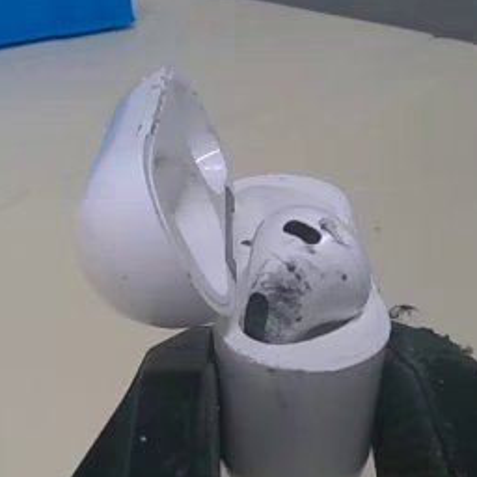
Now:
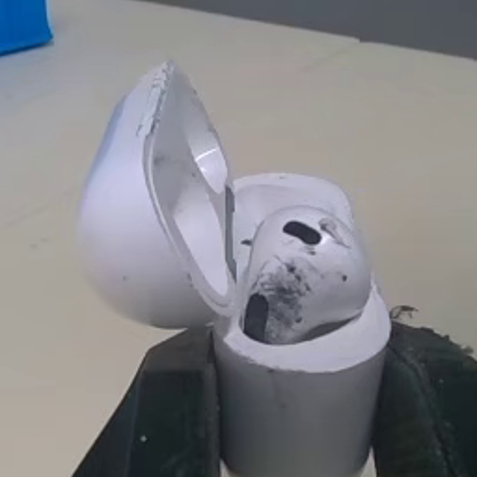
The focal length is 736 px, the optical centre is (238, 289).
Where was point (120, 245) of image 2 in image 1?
moved
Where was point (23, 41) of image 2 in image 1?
[108, 23]
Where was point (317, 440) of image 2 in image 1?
on the gripper
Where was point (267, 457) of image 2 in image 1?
on the gripper
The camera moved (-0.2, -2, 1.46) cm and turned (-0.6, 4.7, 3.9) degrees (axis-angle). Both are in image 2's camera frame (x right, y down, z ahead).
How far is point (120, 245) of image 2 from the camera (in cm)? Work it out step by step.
In image 1: it moved, so can't triangulate
Estimated depth ≈ 7.3 cm
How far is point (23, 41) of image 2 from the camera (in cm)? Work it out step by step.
In image 1: (108, 23)
Lens distortion: small
With the camera's turn undone = (108, 23) rotated by (0.6, -4.7, -3.9) degrees = (25, 21)
Parallax in y = 21 − 41 = -20 px
Pixels from centre = 21 − 289 = -268 px
Depth = (focal length × move down − pixels from centre × move ahead) / parallax = (736 × (-2) − (-268) × 1.46) / (-20) = (-1472 − (-391.28)) / (-20) = -1080.72 / (-20) = 54.0 cm
